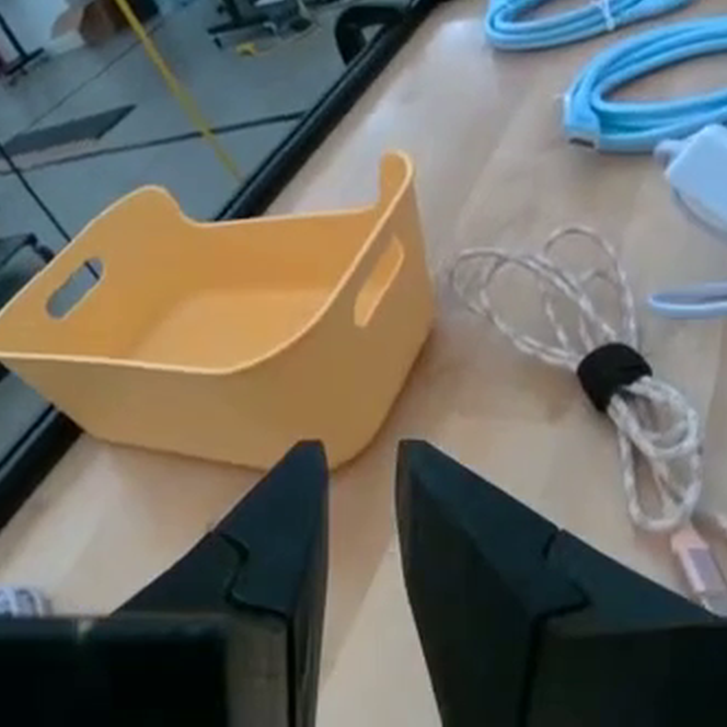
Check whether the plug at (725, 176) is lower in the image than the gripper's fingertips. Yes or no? no
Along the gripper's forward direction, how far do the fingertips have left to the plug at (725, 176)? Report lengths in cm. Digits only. 17.4
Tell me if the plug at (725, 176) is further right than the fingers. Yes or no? yes
